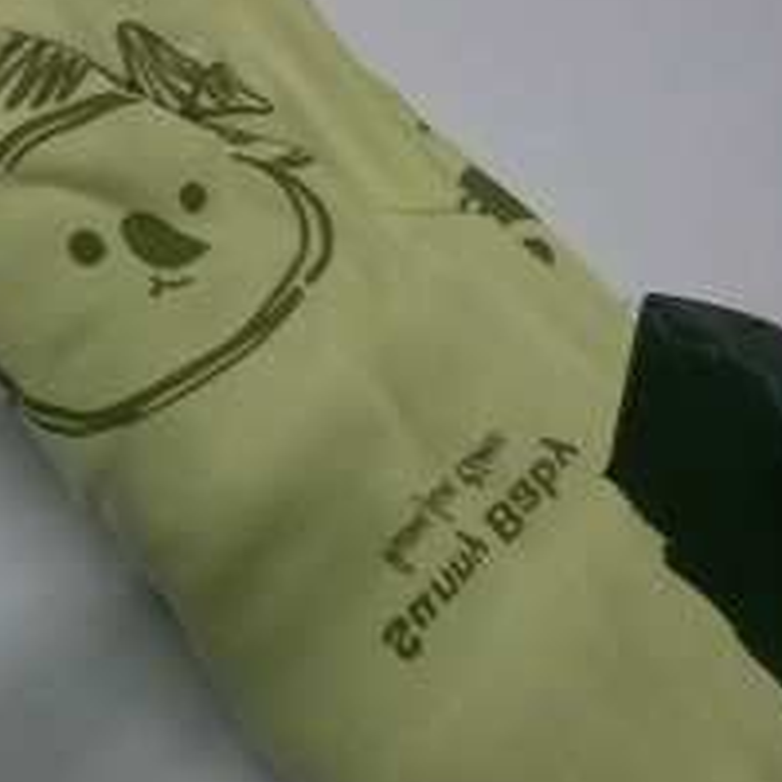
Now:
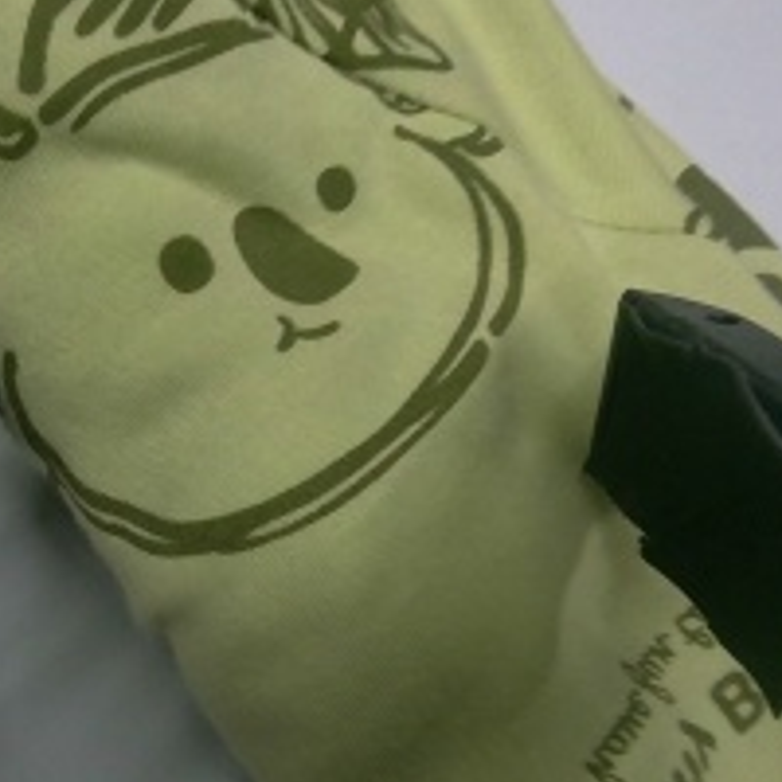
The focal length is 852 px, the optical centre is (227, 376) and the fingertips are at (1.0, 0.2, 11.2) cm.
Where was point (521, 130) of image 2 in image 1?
[333, 149]
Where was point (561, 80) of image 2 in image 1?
[364, 114]
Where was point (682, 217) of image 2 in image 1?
[457, 200]
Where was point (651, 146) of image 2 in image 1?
[436, 155]
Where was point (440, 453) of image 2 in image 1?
[270, 358]
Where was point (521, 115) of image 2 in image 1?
[334, 139]
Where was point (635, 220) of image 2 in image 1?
[423, 206]
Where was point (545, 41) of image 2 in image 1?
[351, 89]
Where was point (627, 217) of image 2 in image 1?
[416, 204]
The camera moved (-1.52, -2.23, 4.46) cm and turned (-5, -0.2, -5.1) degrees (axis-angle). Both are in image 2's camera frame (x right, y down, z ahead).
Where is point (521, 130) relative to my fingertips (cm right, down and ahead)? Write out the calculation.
In image 1: (333, 149)
Lens distortion: small
Corrected for the turn = (333, 149) rotated by (5, 0.2, 5.1) degrees = (363, 78)
Parallax in x = 363 - 521 = -158 px
Pixels from centre = 363 - 227 = 136 px
Depth = (focal length * move right - pixels from centre * move ahead) / parallax = (852 * (-1.52) - 136 * 4.46) / (-158) = (-1295.04 - 606.56) / (-158) = -1901.6 / (-158) = 12.0 cm
Right of the camera = (x - centre x) * depth / focal length = (521 - 227) * 12.0 / 852 = 4.1 cm
Down from the camera = (y - centre y) * depth / focal length = (130 - 376) * 12.0 / 852 = -3.5 cm
Offset = (right, down, depth) - fingertips = (4.1, -3.5, 12.0) - (1.0, 0.2, 11.2) = (3.1, -3.7, 0.8) cm
Between the fingers? no
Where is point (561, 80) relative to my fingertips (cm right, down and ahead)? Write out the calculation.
In image 1: (364, 114)
Lens distortion: small
Corrected for the turn = (364, 114) rotated by (5, 0.2, 5.1) degrees = (398, 44)
Parallax in x = 398 - 561 = -163 px
Pixels from centre = 398 - 227 = 171 px
Depth = (focal length * move right - pixels from centre * move ahead) / parallax = (852 * (-1.52) - 171 * 4.46) / (-163) = (-1295.04 - 762.66) / (-163) = -2057.7 / (-163) = 12.6 cm
Right of the camera = (x - centre x) * depth / focal length = (561 - 227) * 12.6 / 852 = 4.9 cm
Down from the camera = (y - centre y) * depth / focal length = (80 - 376) * 12.6 / 852 = -4.4 cm
Offset = (right, down, depth) - fingertips = (4.9, -4.4, 12.6) - (1.0, 0.2, 11.2) = (3.9, -4.6, 1.4) cm
Between the fingers? no
